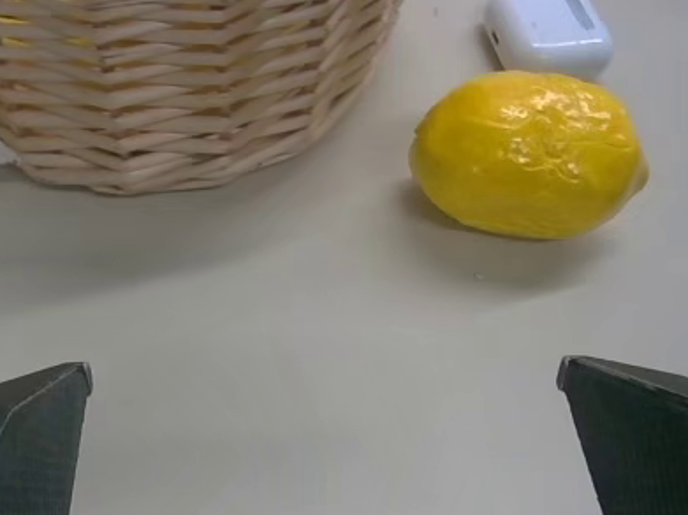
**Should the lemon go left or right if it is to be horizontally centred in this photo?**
left

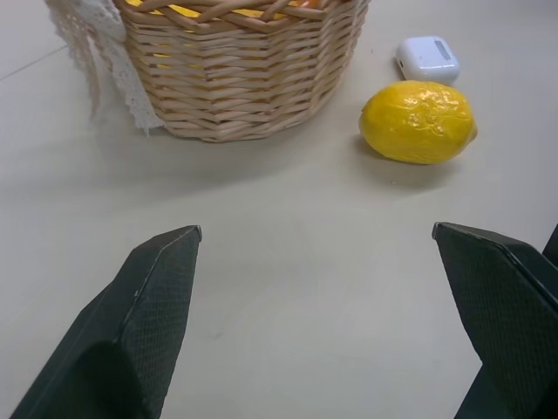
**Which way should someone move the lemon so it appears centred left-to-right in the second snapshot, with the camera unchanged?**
left

